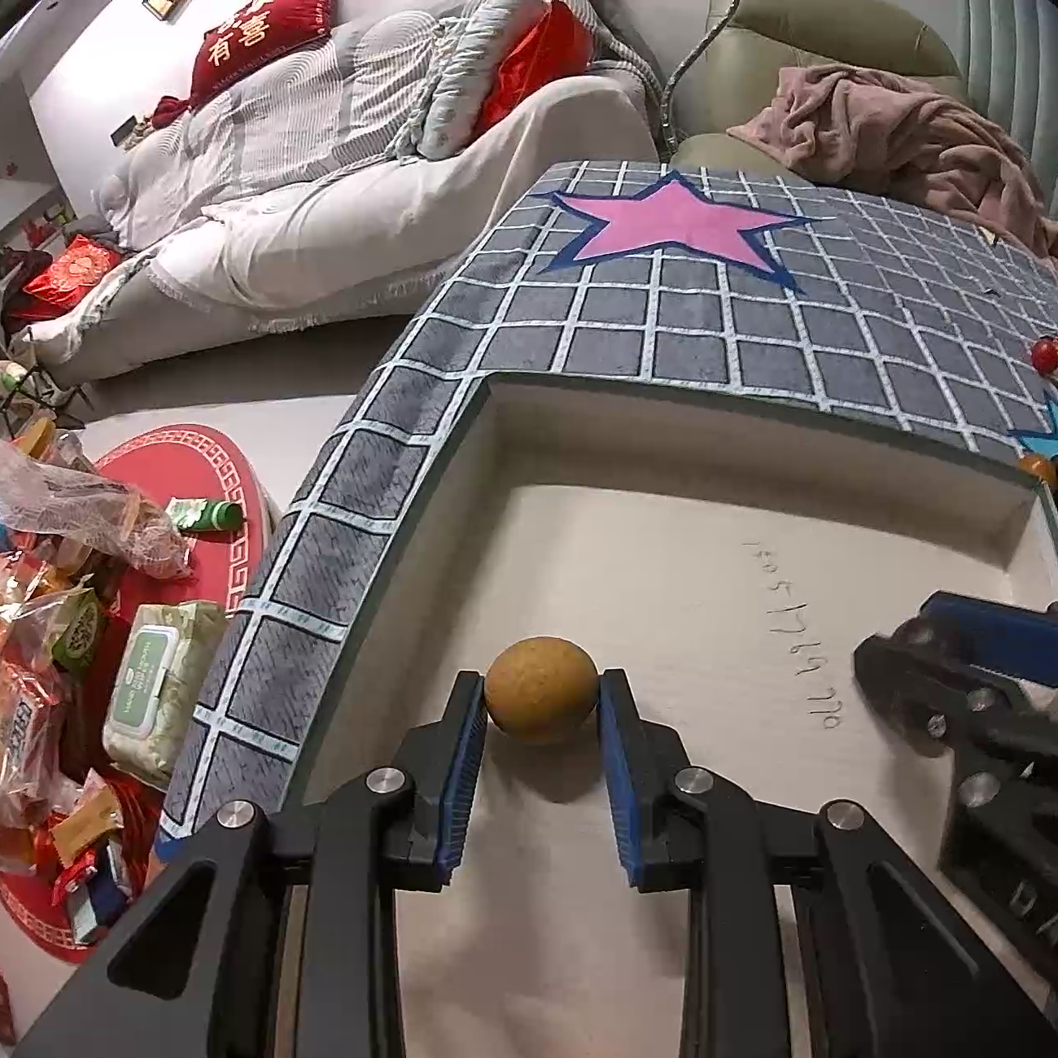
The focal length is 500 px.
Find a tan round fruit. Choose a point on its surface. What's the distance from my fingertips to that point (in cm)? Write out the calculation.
Where the fingertips would meet: pixel (539, 685), depth ≈ 13.1 cm
Tan round fruit: pixel (539, 688), depth ≈ 10.8 cm
Ahead = object depth - fingertip depth = 10.8 - 13.1 = -2.3 cm
Right of the fingertips ≈ 0.0 cm
Down from the fingertips ≈ -0.5 cm
Distance = sqrt(ahead^2 + right^2 + down^2) = sqrt((-2.3)^2 + 0.0^2 + (-0.5)^2) = 2.4 cm
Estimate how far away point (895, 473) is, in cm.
13.3
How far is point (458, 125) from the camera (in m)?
0.713
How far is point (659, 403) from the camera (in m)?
0.148
